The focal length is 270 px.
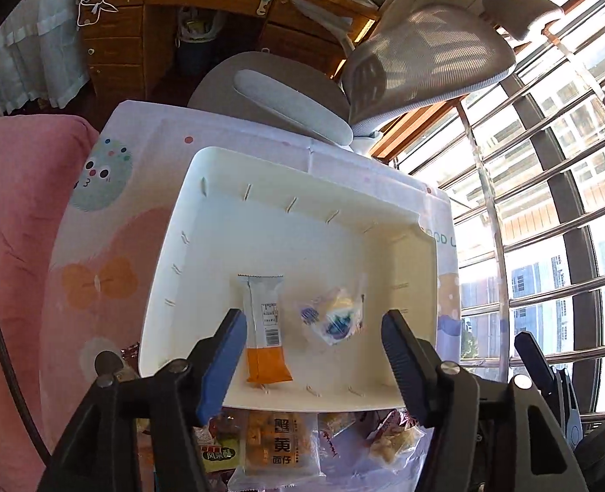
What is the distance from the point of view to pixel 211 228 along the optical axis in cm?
31.7

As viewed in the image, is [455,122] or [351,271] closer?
[351,271]

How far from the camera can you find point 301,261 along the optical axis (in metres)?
0.35

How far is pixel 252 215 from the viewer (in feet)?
1.12

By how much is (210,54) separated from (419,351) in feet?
4.96

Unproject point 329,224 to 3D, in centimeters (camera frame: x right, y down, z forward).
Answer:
(3.8, -3.1, 37.7)

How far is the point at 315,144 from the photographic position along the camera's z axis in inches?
16.46

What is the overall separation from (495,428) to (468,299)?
0.57 meters

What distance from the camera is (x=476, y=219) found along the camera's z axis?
54.0 cm

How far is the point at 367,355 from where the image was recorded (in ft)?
1.11

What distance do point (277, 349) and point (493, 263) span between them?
487mm

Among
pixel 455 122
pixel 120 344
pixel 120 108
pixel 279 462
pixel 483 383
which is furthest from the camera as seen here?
pixel 455 122

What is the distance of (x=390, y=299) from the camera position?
1.233 feet

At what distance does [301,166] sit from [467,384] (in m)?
0.38

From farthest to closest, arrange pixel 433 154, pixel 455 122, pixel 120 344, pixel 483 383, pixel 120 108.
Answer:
1. pixel 433 154
2. pixel 455 122
3. pixel 120 108
4. pixel 120 344
5. pixel 483 383

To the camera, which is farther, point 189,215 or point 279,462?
point 189,215

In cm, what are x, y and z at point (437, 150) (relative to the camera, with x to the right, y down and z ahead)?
(41.0, -29.2, 70.4)

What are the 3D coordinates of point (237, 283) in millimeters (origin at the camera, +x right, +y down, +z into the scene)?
(-78, 44, 312)

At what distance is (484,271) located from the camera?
497 millimetres

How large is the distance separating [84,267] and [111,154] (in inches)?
6.48

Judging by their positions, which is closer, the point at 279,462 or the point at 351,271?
the point at 279,462

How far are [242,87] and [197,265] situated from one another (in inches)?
10.66

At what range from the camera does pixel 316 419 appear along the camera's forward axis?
0.848 feet
